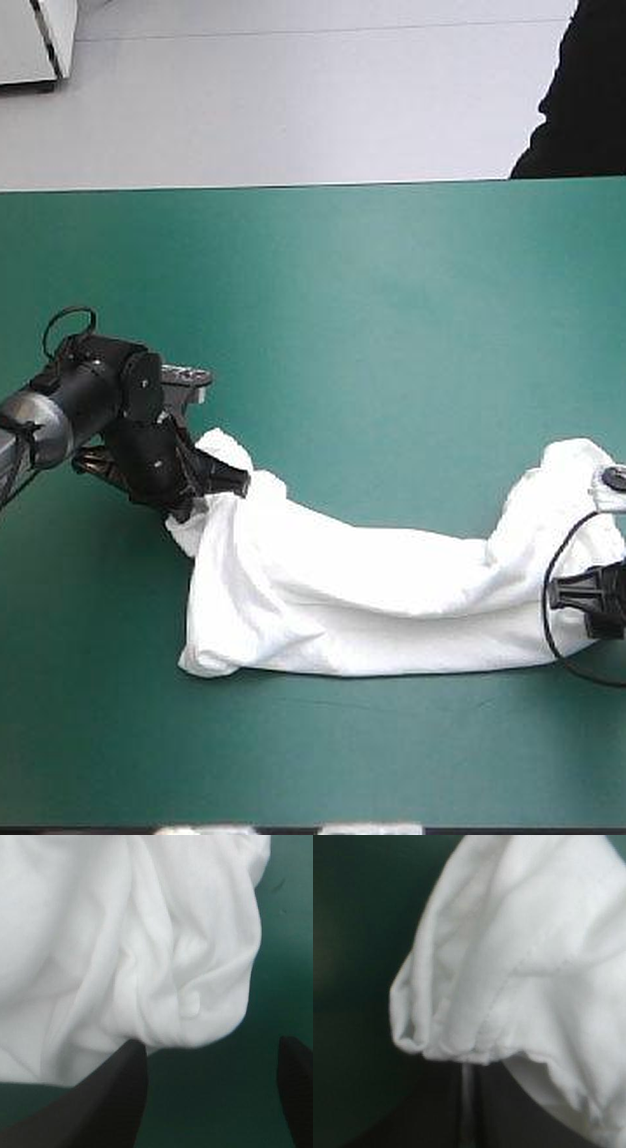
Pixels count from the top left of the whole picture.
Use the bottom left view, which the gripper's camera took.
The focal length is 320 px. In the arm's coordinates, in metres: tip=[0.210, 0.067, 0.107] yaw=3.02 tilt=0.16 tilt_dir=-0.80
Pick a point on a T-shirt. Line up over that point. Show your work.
T-shirt: pixel (128, 940)
Spot straight below the gripper: (216, 1027)
Gap right in the picture ≈ -0.030 m
Gap up in the picture ≈ 0.045 m
Picture right, in the arm's axes = (cos(yaw), sin(yaw)) = (cos(3.02), sin(3.02)) = (-0.993, 0.121)
Picture up, in the arm's axes = (-sin(yaw), cos(yaw)) = (-0.121, -0.993)
Move = gap right · picture right + gap up · picture up = -0.030 · (-0.993, 0.121) + 0.045 · (-0.121, -0.993) = (0.024, -0.048) m
New position = tip + move = (0.210, 0.067) + (0.024, -0.048) = (0.234, 0.019) m
Distance to move = √(0.024² + (-0.048)²) = 0.054 m
Lined up to begin with (within 0.02 m)? 0.054 ≥ 0.02, so no
